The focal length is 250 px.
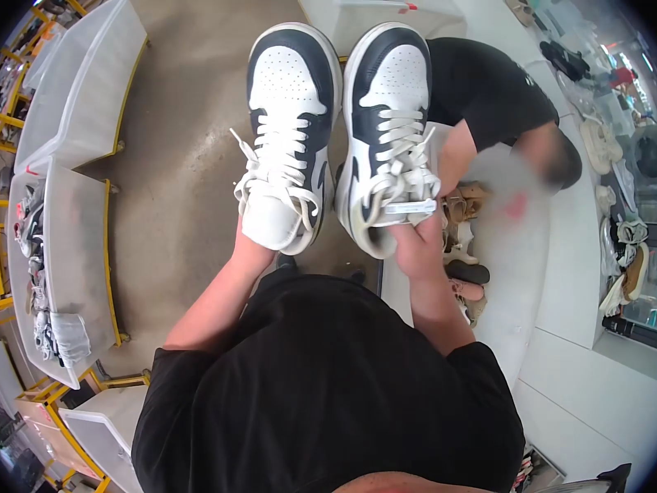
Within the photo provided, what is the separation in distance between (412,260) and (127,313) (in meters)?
2.154

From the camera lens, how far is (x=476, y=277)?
134.5 centimetres

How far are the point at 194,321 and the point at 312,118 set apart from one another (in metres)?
0.339

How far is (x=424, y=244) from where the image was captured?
0.285 meters

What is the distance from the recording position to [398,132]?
209mm

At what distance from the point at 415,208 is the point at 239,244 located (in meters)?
0.228

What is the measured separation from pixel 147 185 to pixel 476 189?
2.286 metres

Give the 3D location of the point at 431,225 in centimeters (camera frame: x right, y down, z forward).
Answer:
(12.5, -2.7, 28.8)

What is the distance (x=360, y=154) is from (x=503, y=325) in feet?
4.915

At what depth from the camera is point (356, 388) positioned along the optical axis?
0.232 metres

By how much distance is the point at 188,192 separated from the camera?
1.470 meters

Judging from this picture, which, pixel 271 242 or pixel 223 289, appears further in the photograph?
pixel 223 289

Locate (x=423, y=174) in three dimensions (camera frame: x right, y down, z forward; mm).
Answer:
(93, -71, 228)

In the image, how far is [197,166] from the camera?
4.816 feet

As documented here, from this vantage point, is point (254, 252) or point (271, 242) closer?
point (271, 242)

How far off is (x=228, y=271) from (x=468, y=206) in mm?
1447

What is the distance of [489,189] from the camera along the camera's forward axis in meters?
1.204

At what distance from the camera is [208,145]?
146.1 centimetres

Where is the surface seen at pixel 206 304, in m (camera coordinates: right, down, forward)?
(-0.190, 0.090, 0.352)

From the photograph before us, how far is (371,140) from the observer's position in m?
0.217
